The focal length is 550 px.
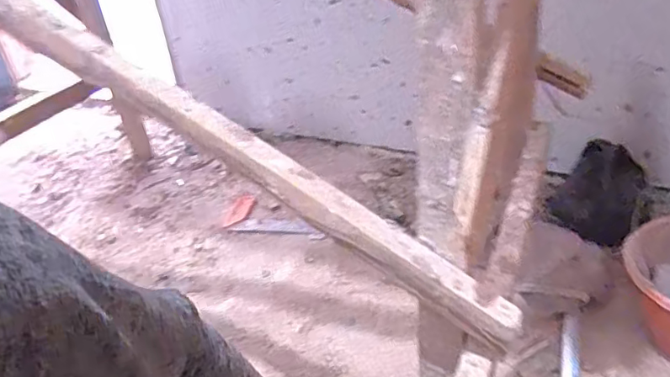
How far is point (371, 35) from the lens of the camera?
4.226 feet

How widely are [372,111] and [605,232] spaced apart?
24.46 inches

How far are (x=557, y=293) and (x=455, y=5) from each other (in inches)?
23.35

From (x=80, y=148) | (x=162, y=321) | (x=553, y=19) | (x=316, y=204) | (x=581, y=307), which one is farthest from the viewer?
(x=80, y=148)

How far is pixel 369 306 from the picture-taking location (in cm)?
106.1

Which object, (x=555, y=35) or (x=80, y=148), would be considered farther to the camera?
(x=80, y=148)

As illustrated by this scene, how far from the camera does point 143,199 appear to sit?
4.623ft

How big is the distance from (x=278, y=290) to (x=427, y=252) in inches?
21.58

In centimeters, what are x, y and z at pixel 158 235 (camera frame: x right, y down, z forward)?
(-41.3, 10.9, 128.3)

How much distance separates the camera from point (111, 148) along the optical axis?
1627 millimetres

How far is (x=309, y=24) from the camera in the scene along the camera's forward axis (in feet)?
4.42

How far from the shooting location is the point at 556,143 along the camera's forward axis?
1.26 metres

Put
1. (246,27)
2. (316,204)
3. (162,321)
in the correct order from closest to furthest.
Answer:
1. (162,321)
2. (316,204)
3. (246,27)

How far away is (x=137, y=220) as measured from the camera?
1337 millimetres

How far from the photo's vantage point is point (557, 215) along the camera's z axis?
1.22 metres

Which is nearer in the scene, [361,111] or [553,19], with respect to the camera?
[553,19]

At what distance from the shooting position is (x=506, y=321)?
565mm

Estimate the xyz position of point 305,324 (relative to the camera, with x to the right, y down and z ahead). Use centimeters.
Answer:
(-5.4, 25.3, 101.9)

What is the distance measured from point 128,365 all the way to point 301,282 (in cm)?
87.9

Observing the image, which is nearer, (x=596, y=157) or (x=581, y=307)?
(x=581, y=307)

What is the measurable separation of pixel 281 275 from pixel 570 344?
1.799ft

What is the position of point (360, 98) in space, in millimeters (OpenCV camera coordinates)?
(67, -233, 1425)

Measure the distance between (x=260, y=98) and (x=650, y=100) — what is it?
3.151 ft
